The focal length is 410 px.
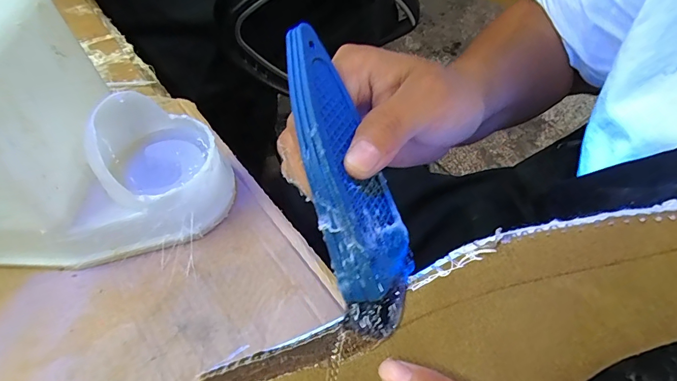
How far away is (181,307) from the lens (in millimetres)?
303

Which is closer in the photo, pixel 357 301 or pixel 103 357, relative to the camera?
pixel 357 301

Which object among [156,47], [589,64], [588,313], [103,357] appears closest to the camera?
[588,313]

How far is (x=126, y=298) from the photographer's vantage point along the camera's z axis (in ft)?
1.004

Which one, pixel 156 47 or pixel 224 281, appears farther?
pixel 156 47

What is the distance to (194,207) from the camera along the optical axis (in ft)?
1.020

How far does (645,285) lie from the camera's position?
0.449 ft

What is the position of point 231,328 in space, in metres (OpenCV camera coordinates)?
(-0.077, 0.100, 0.296)

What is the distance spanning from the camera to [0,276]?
0.316 metres

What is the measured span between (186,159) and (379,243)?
0.210 m

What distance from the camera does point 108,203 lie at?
301 mm

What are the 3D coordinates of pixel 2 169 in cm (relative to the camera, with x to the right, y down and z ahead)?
(-19.6, -1.2, 23.8)

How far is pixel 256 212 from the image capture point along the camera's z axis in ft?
1.147

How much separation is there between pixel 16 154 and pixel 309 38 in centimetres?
19.8

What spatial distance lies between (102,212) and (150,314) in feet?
0.269

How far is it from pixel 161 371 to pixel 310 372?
0.150 metres

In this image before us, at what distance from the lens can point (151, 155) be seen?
336 mm

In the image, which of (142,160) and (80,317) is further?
(142,160)

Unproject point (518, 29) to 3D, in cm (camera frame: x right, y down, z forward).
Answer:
(13.9, -12.4, 31.5)

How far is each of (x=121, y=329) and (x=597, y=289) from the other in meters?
0.296

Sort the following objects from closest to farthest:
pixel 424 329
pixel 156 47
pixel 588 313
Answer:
pixel 588 313 < pixel 424 329 < pixel 156 47

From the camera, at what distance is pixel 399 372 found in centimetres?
15.9
